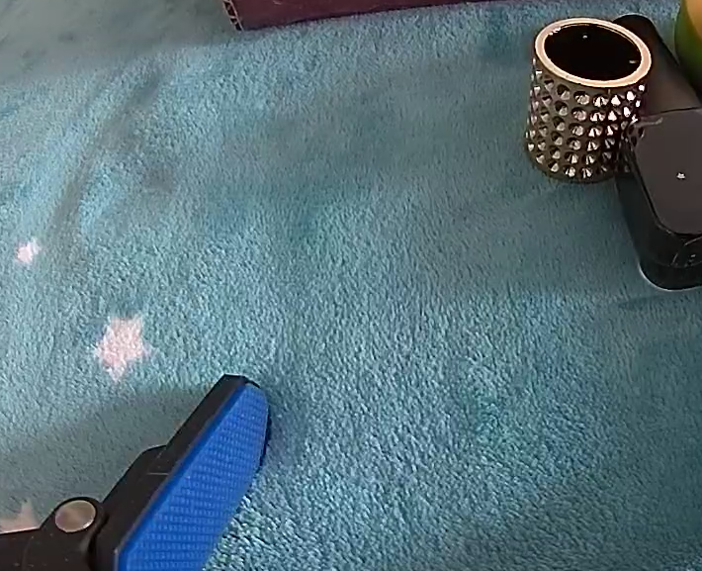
I want to know how far the point at x=592, y=108 is from the camera. I need it in centimetres. Answer in JSON.
=> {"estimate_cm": 11.3}
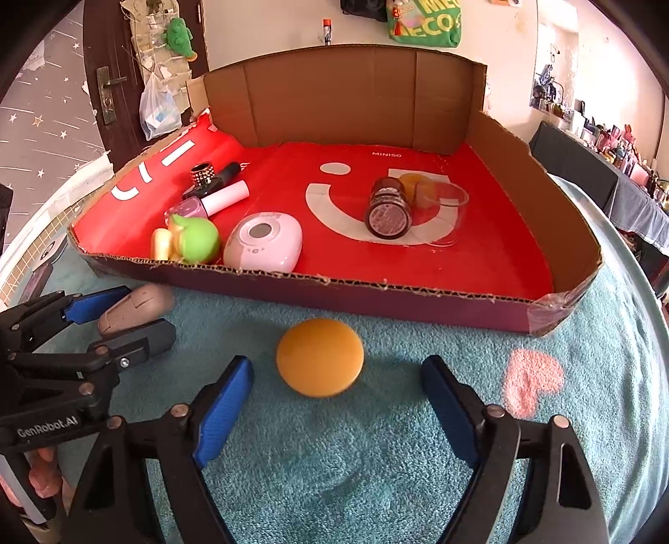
I want to know how far the point at x=368, y=304 is from the camera. I need it in centimetres. Answer in JSON.
=> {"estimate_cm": 11.5}
